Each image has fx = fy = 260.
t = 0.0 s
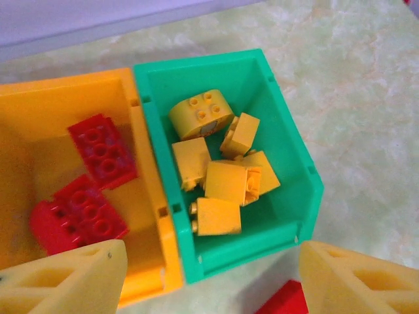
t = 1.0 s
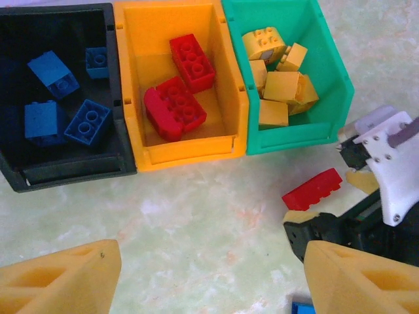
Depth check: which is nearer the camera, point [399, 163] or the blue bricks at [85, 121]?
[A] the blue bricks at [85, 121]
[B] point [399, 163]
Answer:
B
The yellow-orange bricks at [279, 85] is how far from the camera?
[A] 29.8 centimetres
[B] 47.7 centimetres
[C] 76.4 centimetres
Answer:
A
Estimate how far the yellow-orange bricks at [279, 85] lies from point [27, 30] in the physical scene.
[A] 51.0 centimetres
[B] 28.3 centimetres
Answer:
B
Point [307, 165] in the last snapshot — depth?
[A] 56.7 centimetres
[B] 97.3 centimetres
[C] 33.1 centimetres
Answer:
C
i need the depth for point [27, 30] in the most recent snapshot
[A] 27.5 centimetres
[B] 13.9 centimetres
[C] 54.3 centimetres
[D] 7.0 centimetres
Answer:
A
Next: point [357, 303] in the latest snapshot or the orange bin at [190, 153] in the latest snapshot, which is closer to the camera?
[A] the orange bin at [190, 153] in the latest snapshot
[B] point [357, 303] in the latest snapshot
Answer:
B
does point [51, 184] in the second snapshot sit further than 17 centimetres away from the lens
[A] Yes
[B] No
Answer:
A
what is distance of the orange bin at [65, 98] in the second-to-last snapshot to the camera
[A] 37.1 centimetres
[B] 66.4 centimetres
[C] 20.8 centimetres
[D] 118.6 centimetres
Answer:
C
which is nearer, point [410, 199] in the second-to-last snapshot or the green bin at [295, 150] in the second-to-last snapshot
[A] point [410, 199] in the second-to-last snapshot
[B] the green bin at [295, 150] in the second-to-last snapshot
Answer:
B
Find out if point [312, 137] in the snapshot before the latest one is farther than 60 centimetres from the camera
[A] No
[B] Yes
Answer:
A
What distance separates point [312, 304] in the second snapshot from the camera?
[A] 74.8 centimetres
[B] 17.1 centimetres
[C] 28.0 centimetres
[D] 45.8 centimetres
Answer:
C
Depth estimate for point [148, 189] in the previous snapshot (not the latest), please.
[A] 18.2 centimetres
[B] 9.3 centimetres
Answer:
A
